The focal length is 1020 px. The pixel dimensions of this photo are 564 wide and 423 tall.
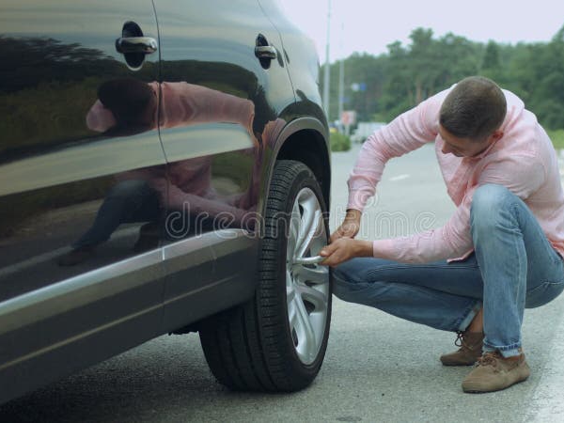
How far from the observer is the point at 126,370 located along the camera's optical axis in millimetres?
3989

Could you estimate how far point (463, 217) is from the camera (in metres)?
3.68

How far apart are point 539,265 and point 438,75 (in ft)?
188

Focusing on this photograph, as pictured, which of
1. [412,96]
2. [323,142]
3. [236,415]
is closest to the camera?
[236,415]

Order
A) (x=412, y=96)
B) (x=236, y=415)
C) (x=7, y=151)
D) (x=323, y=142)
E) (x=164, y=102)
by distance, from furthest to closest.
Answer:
(x=412, y=96), (x=323, y=142), (x=236, y=415), (x=164, y=102), (x=7, y=151)

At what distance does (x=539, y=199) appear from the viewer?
3782 mm

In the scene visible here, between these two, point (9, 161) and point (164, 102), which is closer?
point (9, 161)

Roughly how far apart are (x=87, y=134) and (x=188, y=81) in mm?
532

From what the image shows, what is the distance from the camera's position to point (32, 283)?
2.19 meters

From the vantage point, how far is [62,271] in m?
2.29

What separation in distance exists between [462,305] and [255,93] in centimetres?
128

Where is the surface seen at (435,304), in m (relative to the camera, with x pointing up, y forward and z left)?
(-0.36, 3.94, -0.59)

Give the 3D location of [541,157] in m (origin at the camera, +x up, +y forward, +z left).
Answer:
(0.19, 3.59, -0.92)

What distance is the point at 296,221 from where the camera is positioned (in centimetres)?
359

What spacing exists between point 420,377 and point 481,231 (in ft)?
2.12

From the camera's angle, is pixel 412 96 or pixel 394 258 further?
pixel 412 96

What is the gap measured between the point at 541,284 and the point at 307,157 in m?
1.02

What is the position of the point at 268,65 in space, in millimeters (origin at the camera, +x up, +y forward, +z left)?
(490, 3432, 46)

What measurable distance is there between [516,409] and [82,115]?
6.06 feet

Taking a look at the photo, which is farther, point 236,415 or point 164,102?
point 236,415

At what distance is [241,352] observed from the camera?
3366 mm

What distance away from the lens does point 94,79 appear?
242cm

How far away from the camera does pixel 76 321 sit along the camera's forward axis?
2342mm
